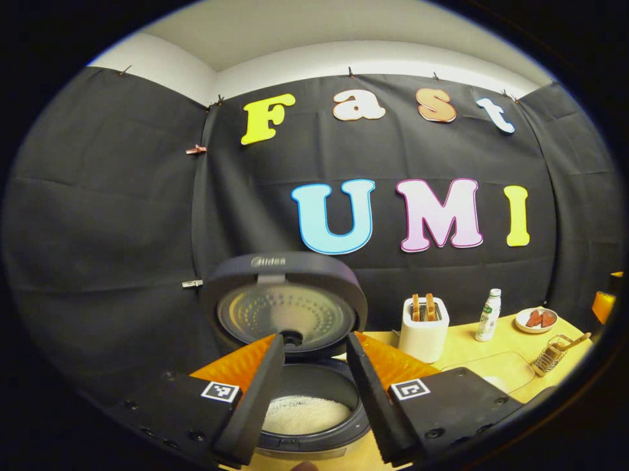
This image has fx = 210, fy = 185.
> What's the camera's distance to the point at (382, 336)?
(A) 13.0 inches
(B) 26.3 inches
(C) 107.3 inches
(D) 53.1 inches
B
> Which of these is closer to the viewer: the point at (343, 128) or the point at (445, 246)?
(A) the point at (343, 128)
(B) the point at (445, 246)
B
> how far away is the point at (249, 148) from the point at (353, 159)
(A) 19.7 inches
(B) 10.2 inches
A
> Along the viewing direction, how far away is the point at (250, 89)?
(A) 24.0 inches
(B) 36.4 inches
B
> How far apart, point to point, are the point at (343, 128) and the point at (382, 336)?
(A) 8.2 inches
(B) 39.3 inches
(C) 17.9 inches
B
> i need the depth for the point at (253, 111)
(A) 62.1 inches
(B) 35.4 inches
B
